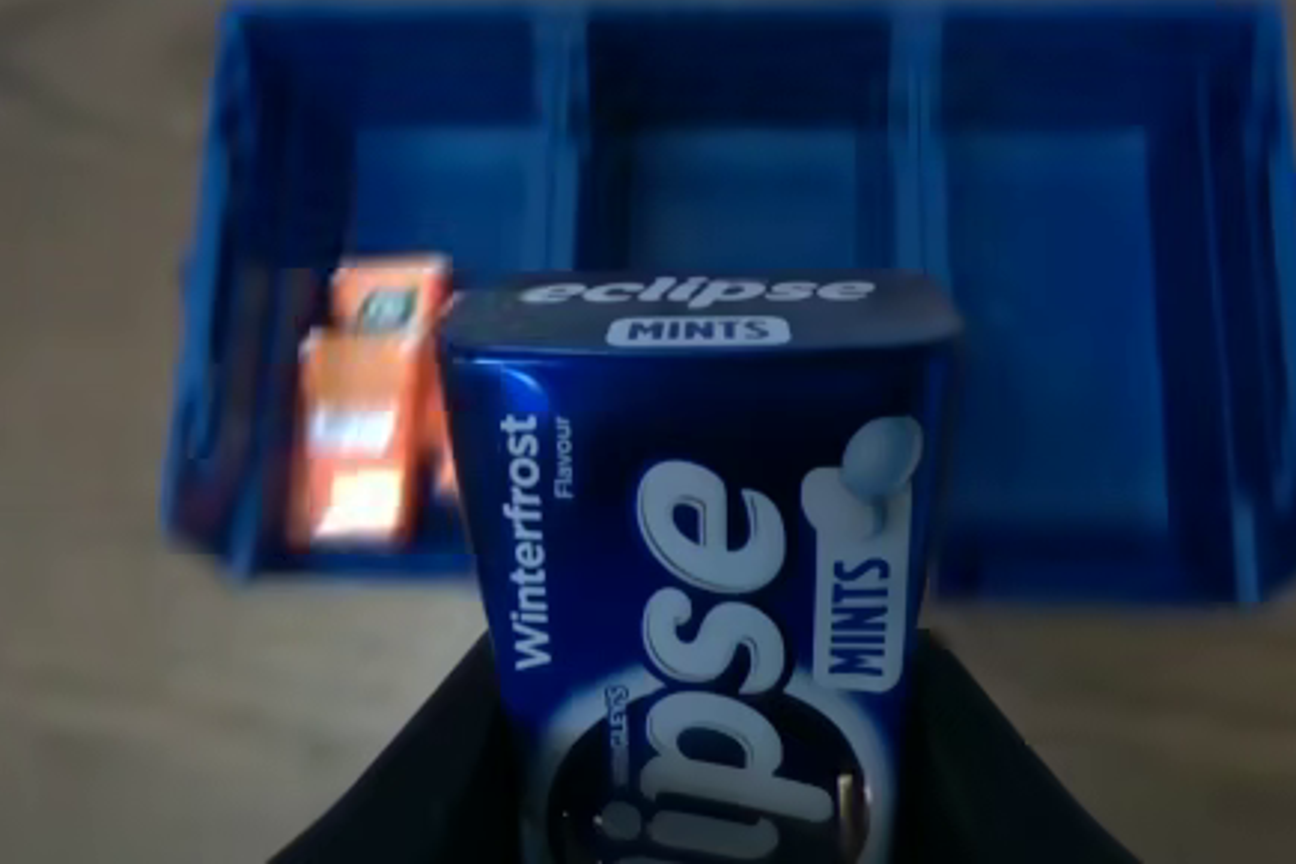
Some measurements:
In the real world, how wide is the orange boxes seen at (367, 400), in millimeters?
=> 33 mm
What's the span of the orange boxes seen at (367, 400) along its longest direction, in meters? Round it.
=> 0.06 m
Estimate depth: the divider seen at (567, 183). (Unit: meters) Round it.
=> 0.26 m
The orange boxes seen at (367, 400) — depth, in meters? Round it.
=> 0.30 m
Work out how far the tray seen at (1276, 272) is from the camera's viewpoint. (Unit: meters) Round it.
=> 0.25 m
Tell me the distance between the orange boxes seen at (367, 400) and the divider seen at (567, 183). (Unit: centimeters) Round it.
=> 10 cm
